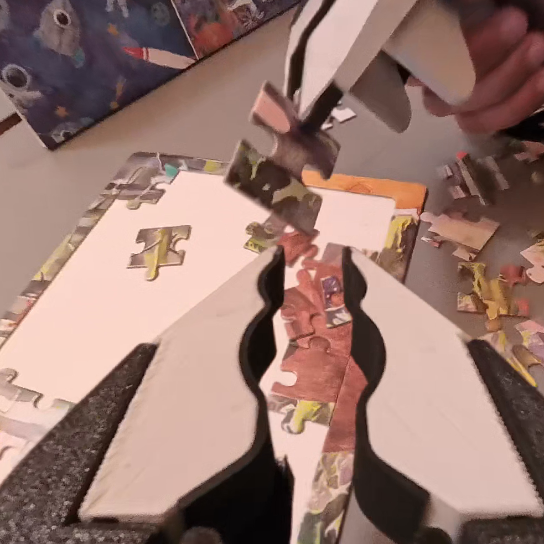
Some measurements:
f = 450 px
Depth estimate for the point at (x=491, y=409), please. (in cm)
7.4
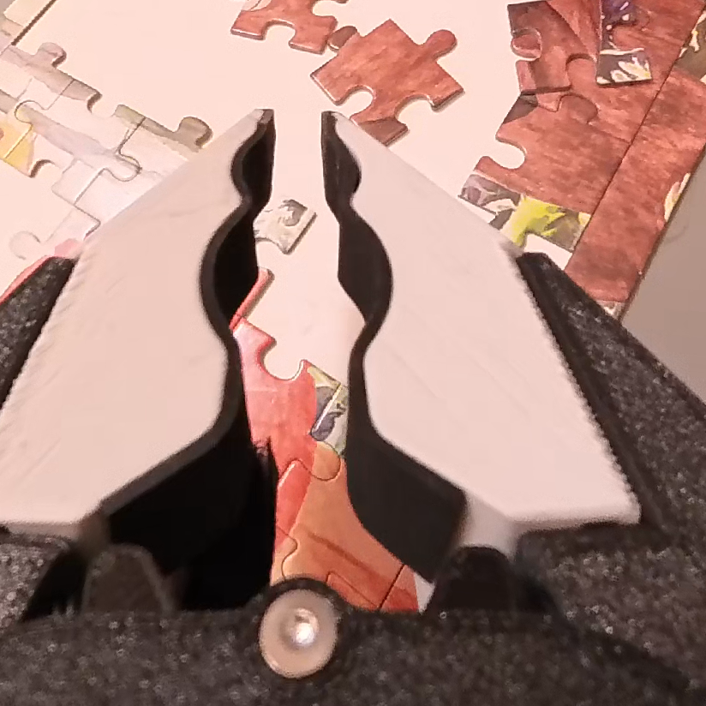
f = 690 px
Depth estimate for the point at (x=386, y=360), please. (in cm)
8.2
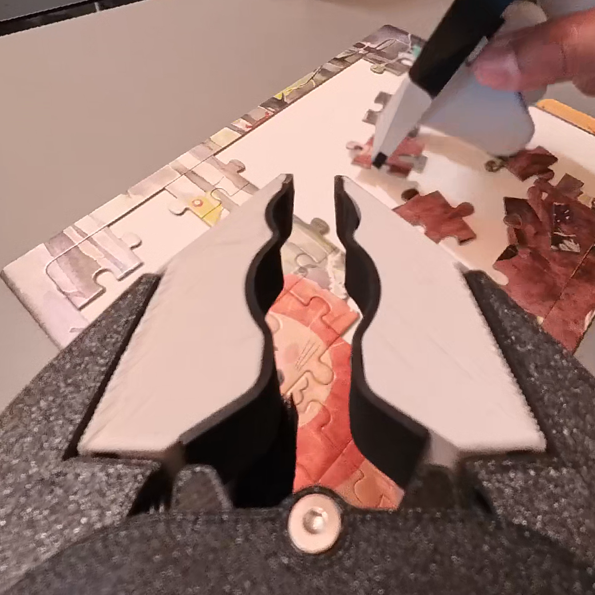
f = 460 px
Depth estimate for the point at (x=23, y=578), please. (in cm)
5.8
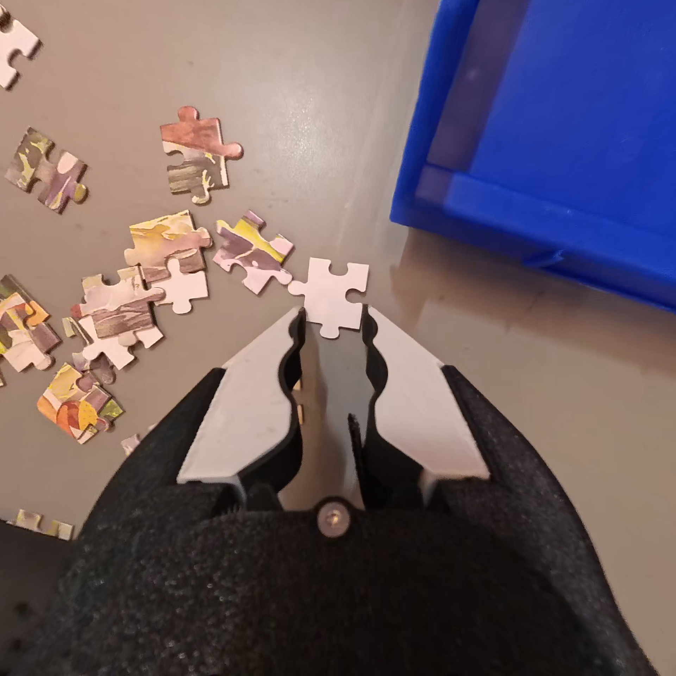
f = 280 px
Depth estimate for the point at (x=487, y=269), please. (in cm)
15.2
